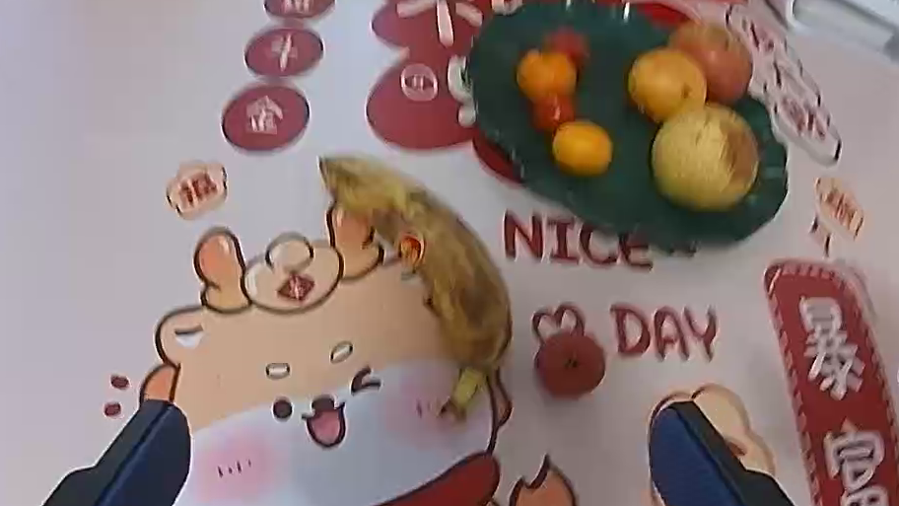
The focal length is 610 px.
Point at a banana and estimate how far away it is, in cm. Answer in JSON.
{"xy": [467, 292], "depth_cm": 28.3}
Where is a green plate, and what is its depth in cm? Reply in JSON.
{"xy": [621, 199], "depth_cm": 35.9}
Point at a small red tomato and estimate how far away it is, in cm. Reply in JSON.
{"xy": [550, 109], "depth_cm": 37.2}
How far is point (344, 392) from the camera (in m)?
0.28
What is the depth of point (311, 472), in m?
0.26
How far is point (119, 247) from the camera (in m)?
0.31
